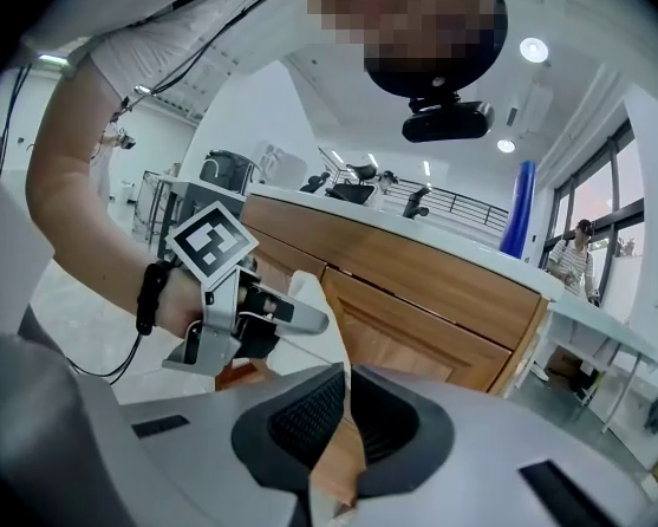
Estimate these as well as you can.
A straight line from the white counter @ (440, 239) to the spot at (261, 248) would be 35 cm long.
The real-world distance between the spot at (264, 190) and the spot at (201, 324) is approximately 36 cm.
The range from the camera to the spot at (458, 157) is 480 cm.
